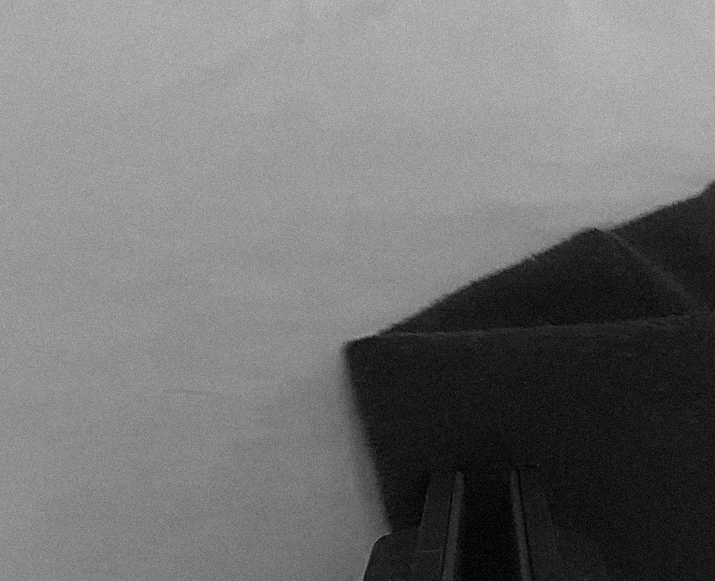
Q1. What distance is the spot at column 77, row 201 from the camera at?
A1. 18.6 cm

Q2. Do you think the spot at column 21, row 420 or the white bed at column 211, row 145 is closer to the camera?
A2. The spot at column 21, row 420

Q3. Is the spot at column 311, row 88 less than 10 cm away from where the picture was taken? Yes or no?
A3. No

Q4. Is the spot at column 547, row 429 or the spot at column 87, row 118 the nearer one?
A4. The spot at column 547, row 429

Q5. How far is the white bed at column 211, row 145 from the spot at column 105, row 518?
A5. 12.7 cm

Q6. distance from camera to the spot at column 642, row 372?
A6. 12.1 cm

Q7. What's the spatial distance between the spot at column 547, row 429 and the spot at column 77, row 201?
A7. 16.4 cm

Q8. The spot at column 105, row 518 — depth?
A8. 11.9 cm

